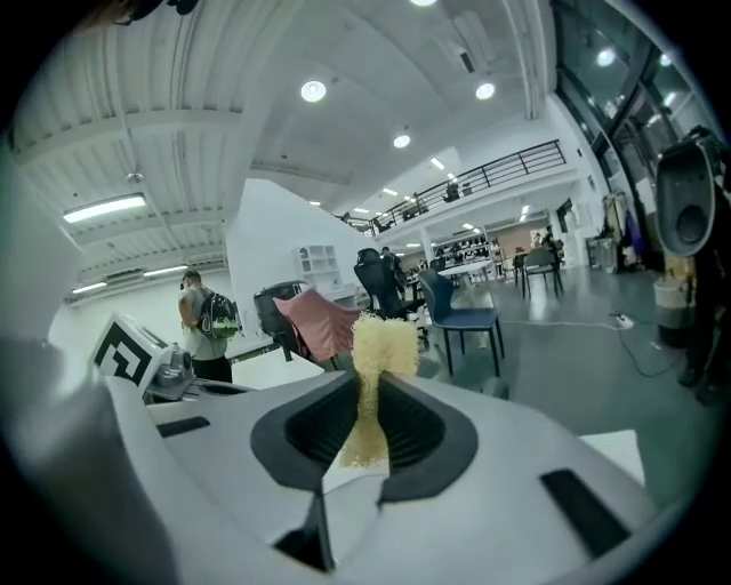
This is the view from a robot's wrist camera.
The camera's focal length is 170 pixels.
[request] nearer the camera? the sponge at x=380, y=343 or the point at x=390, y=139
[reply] sponge at x=380, y=343
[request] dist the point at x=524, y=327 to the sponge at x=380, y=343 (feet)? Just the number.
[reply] 7.0
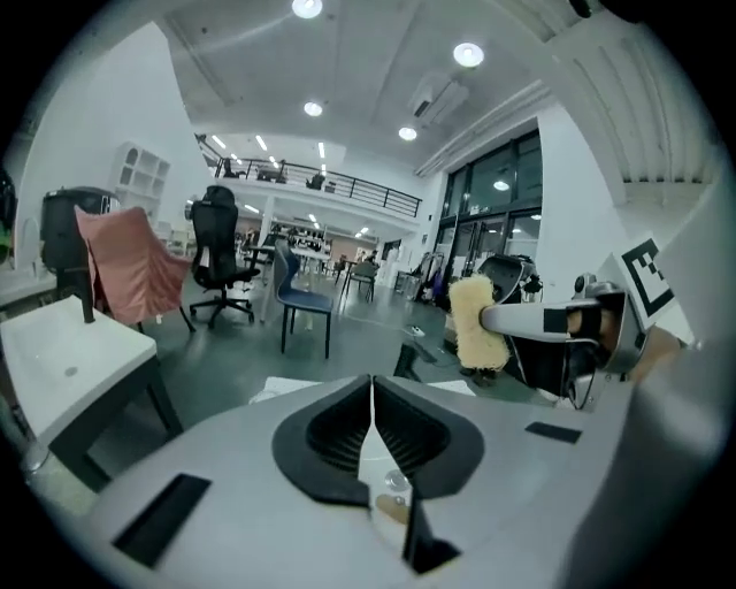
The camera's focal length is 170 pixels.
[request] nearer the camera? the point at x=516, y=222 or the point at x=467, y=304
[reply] point at x=467, y=304
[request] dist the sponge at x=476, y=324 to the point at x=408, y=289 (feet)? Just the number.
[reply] 14.7
